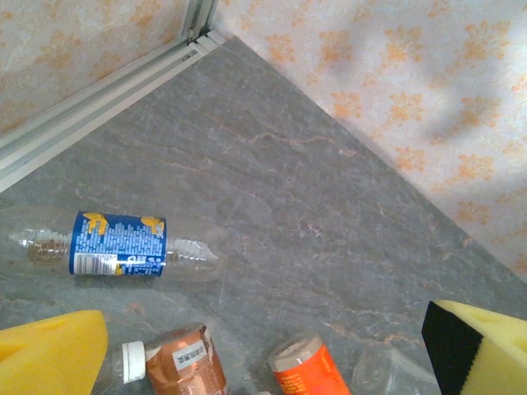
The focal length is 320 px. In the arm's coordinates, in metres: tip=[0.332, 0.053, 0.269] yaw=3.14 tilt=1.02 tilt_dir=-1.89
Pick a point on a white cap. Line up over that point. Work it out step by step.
White cap: at (134, 362)
Where the gripper would land: (151, 351)
Gap right in the image ≈ -0.012 m
Gap up in the image ≈ -0.008 m
Image right, in the arm's axes = (cos(yaw), sin(yaw)) = (cos(3.14), sin(3.14)) = (-1.000, 0.002)
Image up, in the arm's axes = (-sin(yaw), cos(yaw)) = (-0.002, -1.000)
Move = gap right * image right + gap up * image up = -0.012 * (-1.000, 0.002) + (-0.008) * (-0.002, -1.000) = (0.012, 0.008) m
Target = tip + move = (0.332, 0.053) + (0.012, 0.008) = (0.344, 0.061) m
Length of the move = sqrt(0.012^2 + 0.008^2) = 0.014 m
Lined up before the move (within 0.02 m)? 0.014 < 0.02, so yes
